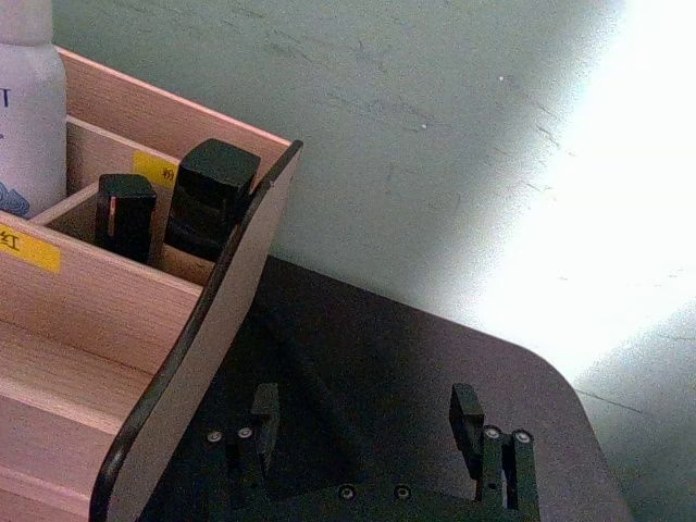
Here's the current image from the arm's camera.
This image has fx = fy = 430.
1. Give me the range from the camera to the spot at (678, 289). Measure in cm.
38.3 cm
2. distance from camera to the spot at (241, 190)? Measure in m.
0.177 m
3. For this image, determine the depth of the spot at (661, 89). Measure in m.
0.298 m
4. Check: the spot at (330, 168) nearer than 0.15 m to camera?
No
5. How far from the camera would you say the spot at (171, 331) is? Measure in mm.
187 mm
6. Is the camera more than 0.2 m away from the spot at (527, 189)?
Yes
